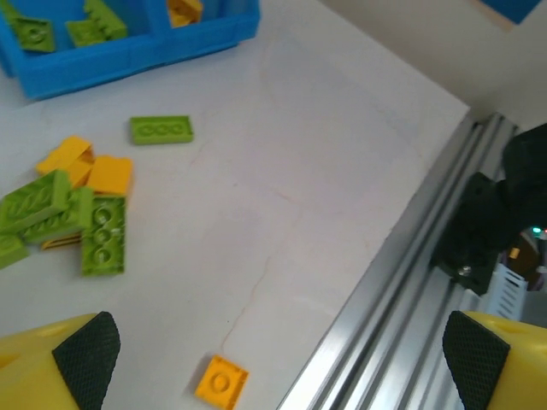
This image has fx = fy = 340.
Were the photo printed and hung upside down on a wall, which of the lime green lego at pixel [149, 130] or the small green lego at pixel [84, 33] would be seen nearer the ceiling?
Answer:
the lime green lego
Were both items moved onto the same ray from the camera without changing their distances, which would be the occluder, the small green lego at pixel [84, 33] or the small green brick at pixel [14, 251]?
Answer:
the small green brick
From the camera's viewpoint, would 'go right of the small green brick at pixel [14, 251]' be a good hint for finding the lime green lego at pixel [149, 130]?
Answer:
yes
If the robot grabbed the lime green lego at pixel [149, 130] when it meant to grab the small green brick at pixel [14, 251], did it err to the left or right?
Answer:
right
